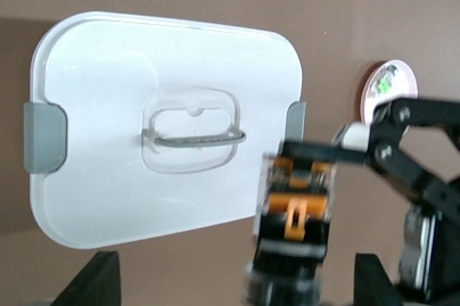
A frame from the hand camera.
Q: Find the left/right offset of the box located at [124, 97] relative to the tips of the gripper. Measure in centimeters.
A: 13.0cm left.
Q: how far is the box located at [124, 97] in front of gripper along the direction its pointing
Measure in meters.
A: 0.282m.
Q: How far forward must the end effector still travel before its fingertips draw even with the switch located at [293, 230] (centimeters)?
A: 2.7cm.
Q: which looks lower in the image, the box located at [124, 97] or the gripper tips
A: The gripper tips.
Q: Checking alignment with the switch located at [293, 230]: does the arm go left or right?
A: Right.
